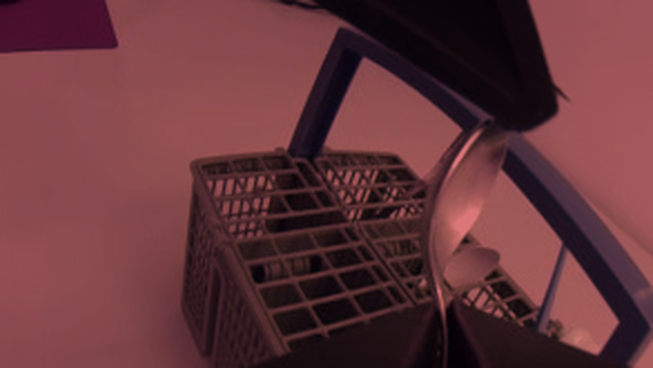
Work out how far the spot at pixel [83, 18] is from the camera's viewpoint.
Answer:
about 65.7 cm
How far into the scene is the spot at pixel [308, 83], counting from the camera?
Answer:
about 69.9 cm
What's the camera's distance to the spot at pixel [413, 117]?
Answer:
about 71.4 cm
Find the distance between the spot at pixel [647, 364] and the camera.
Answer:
about 40.6 cm
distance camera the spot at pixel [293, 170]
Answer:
about 29.8 cm
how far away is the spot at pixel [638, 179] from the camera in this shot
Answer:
about 61.1 cm
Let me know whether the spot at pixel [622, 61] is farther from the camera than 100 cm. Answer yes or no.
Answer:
no
